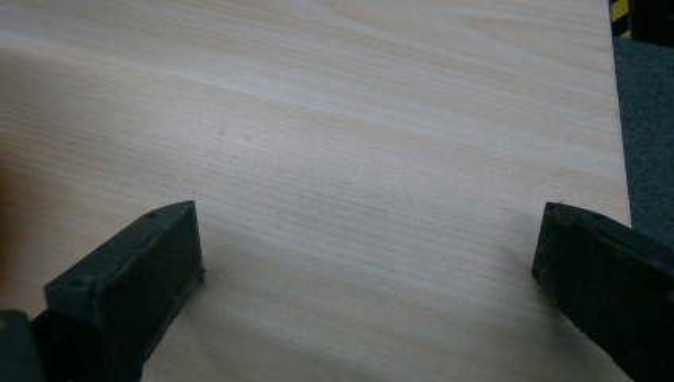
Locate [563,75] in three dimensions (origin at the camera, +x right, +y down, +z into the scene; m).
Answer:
(0.087, -0.044, 0.131)

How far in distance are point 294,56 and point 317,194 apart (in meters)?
0.063

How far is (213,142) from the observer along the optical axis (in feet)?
0.385

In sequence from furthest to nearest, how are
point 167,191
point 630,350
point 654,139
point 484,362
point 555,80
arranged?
point 654,139 → point 555,80 → point 167,191 → point 484,362 → point 630,350

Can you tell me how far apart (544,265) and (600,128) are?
0.066 metres

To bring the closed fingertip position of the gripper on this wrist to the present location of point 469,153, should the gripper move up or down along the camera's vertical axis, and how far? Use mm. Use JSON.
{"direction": "up", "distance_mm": 19}

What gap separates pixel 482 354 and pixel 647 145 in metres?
1.076

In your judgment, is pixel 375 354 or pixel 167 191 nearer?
pixel 375 354

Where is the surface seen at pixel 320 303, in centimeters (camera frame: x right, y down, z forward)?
(-0.4, 3.0, 9.2)

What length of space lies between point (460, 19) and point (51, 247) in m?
0.169

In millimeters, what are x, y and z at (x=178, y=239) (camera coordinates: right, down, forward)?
(-33, 10, 73)

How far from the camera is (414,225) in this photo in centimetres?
10.2

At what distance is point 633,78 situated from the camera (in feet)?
3.164

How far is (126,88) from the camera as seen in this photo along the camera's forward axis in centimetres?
12.9

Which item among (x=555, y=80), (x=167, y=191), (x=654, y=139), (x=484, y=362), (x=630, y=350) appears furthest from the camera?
(x=654, y=139)

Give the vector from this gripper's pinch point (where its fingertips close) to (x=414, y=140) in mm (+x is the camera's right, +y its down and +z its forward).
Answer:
(17, -23, 5)

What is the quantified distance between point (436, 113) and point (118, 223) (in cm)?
11.0

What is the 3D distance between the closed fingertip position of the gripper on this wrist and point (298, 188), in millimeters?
22

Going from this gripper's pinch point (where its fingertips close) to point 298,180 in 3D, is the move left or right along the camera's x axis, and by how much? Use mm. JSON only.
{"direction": "left", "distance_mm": 21}

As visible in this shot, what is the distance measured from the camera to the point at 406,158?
0.373ft

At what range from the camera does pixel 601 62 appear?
0.134 m

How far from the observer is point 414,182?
0.358 ft

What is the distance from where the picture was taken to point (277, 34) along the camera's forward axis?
0.143 metres

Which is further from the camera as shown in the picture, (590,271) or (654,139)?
(654,139)

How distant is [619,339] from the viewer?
0.215ft

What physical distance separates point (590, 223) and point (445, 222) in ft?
0.125

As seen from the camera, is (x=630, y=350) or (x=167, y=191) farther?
(x=167, y=191)
